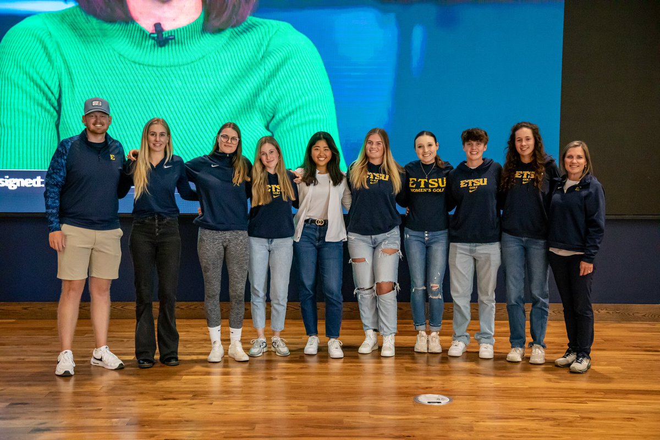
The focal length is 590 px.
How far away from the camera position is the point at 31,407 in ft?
9.25

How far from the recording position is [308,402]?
2.90 metres

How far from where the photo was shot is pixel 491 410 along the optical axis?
2803 millimetres

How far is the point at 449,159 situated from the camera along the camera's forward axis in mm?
4984

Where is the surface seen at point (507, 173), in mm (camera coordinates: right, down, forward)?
(1096, -287, 3641)

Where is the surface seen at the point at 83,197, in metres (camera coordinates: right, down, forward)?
(-1.41, -0.13, 3.37)

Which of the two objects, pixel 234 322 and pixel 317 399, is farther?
pixel 234 322

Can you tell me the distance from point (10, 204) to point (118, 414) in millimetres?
2997

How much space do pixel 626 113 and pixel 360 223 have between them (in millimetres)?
2771

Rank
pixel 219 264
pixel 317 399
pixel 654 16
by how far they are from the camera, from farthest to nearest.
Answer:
pixel 654 16 → pixel 219 264 → pixel 317 399

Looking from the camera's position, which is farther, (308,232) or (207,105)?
(207,105)

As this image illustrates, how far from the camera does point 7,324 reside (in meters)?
4.83

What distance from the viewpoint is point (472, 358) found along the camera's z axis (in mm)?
3746

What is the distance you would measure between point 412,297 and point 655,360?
1609 millimetres

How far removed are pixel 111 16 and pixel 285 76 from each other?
5.05 feet

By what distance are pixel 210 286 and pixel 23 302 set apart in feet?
7.96

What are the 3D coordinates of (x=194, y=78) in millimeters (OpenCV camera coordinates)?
(-1145, -1196, 4977)

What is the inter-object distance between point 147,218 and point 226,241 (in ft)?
1.57

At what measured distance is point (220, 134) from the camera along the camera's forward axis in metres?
3.64

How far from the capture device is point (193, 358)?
3.75 m

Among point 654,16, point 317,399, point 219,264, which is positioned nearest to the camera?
point 317,399

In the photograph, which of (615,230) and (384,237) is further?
(615,230)

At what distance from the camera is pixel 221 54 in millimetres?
4988
